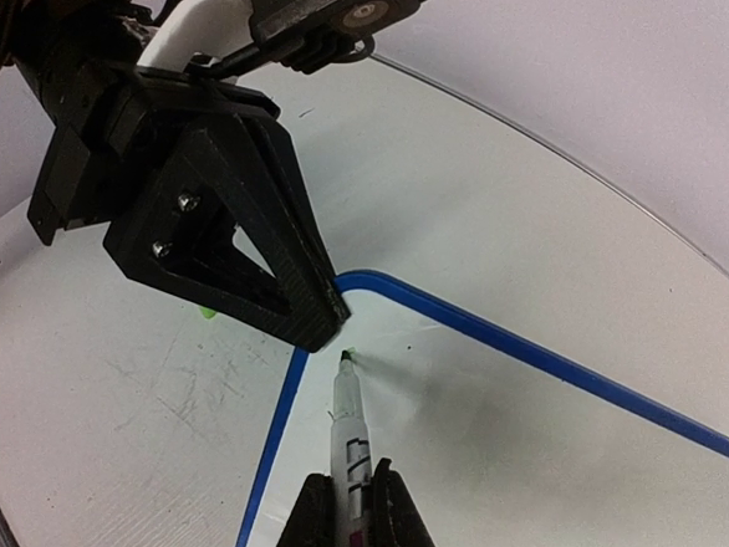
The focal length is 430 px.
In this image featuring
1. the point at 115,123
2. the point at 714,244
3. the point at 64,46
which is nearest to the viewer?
the point at 115,123

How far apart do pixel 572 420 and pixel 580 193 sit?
43.1 centimetres

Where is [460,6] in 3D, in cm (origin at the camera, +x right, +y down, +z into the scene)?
(13.9, -37.8, 51.9)

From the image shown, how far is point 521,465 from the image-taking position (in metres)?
0.127

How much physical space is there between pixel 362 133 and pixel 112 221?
0.417 m

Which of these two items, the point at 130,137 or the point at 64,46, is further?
the point at 64,46

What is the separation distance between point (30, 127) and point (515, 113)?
0.654 meters

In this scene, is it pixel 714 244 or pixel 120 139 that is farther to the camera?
pixel 714 244

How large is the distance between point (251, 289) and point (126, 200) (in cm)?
5.3

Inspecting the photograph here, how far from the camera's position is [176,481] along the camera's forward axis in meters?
0.260

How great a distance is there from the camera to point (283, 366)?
1.059 ft

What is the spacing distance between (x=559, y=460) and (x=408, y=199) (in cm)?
35.0

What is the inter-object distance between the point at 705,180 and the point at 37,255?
2.560 feet

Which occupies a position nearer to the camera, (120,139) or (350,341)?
(120,139)

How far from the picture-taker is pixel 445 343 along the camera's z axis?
0.126 metres

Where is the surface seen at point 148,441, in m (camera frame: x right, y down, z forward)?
(-0.160, 0.126, 0.275)

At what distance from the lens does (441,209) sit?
0.437 meters

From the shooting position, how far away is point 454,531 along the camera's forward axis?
0.145m

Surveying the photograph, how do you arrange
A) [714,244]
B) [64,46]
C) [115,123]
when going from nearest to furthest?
[115,123]
[64,46]
[714,244]

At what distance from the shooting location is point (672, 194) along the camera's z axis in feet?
1.492

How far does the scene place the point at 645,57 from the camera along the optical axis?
1.266 feet

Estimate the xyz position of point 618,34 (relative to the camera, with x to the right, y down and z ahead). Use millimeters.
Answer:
(302, -282, 392)

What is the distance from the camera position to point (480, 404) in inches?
4.98
